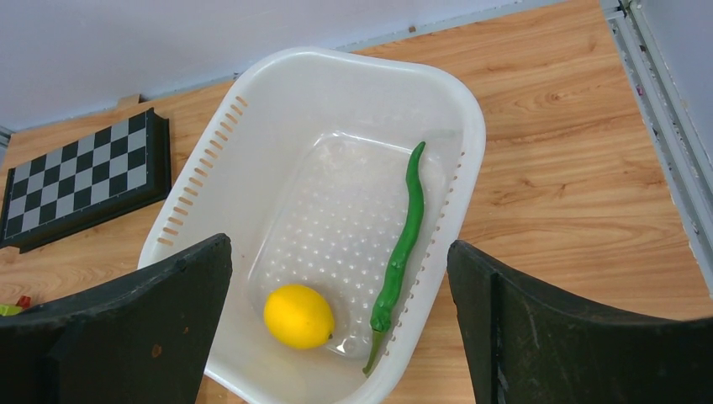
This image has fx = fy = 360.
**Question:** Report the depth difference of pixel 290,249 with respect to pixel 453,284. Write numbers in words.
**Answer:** thirty-five centimetres

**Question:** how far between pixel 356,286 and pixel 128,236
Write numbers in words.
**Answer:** thirty-nine centimetres

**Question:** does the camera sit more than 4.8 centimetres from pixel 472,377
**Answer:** yep

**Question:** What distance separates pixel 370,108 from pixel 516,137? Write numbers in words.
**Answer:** nineteen centimetres

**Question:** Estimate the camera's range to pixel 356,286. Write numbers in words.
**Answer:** forty-four centimetres

